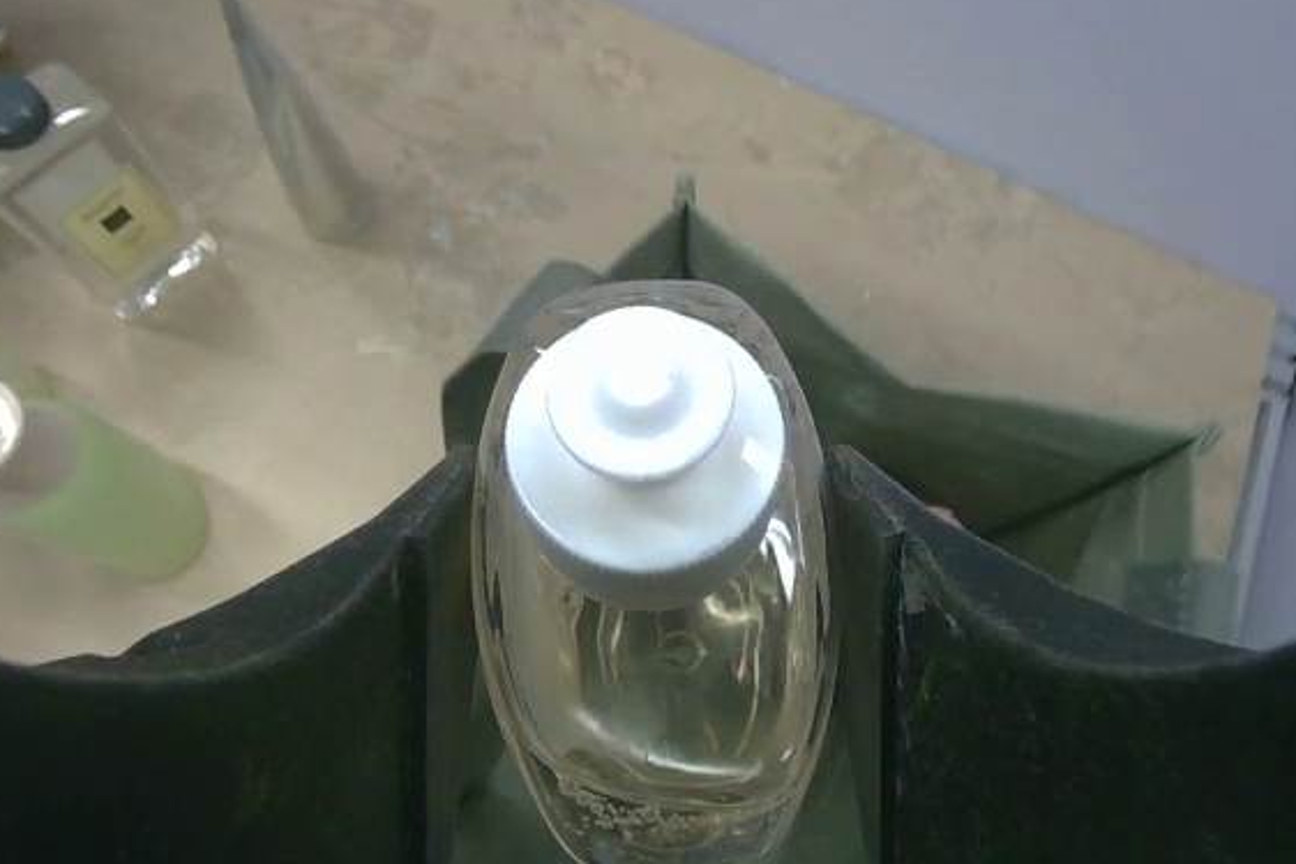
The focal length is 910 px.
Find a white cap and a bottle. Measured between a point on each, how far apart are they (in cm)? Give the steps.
White cap: pixel (644, 427), depth: about 9.5 cm
Bottle: pixel (40, 150), depth: about 43.6 cm
Offset across the image: about 32.2 cm
Depth offset = 43.6 - 9.5 = 34.1 cm
Distance = sqrt(offset across the image^2 + depth offset^2) = sqrt(32.2^2 + 34.1^2) = 46.9 cm
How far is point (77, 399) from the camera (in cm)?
55.6
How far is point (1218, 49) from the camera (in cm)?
53.1
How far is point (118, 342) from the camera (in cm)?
57.2
